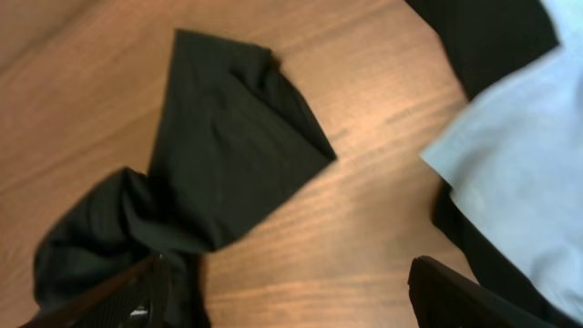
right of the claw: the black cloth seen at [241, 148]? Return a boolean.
False

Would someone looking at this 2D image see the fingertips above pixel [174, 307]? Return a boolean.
True

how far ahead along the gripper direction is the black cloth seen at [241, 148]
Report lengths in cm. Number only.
19.6

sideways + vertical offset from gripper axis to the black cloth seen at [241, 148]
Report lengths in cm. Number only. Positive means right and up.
(-4.7, -3.7)

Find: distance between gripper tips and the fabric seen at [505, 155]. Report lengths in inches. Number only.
7.1

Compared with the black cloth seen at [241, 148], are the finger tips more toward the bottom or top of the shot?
Bottom

